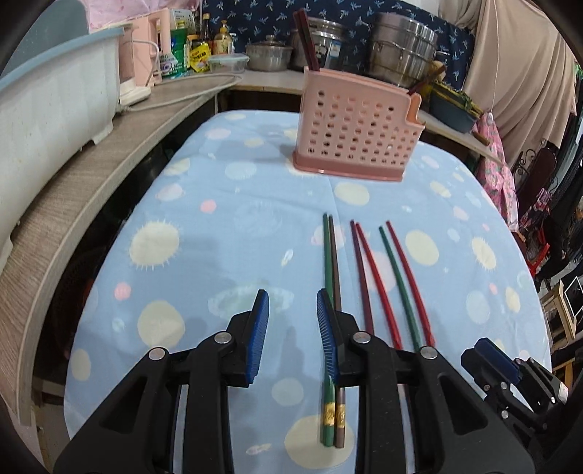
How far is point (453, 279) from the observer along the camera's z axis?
22.4cm

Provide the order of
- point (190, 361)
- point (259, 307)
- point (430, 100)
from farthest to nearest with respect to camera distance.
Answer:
point (430, 100), point (259, 307), point (190, 361)

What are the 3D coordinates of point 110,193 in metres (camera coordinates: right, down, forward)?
(-0.203, -0.048, 0.185)

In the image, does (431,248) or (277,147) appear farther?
(277,147)

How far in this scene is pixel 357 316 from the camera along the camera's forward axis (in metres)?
0.190

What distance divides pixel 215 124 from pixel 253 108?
30.9 centimetres

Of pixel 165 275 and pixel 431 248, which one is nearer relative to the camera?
pixel 165 275

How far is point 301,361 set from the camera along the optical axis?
16.1 cm

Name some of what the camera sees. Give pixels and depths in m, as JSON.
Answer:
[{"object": "table", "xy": [175, 204], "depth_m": 0.252}, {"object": "pink utensil holder", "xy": [355, 135], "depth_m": 0.274}]

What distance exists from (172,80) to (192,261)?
0.618 meters

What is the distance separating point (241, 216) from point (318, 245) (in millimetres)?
93

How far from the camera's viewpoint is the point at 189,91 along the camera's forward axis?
15.03 inches

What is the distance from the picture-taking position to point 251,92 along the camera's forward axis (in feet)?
1.918

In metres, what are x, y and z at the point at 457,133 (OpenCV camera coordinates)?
(0.630, -0.392, 0.617)

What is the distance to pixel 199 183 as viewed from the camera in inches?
11.02

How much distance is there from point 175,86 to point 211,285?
534 mm

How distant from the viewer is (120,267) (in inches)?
7.38

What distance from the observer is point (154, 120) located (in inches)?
10.88
